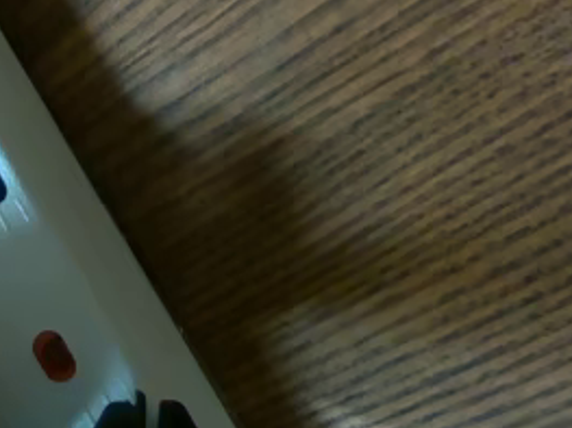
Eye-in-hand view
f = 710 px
Query: Please determine how far apart point (79, 418) and point (253, 183) are. Report lengths in centimetres. Digits only.
Result: 4.3
Query: distance from camera to point (305, 209), in centimetres? Digits only.
Result: 10.6
Query: Checking: how far is point (305, 209) from point (127, 68), in centimetres? Digits only.
Result: 3.6
Query: Does the gap between the lens and point (253, 183) exceed 20cm?
Result: no
Query: Determine the distance from point (27, 107) to point (296, 11). Report lengths in centimetres. Digits only.
Result: 4.5
Query: So is point (27, 107) further from the camera than 6cm, would you say?
Result: yes
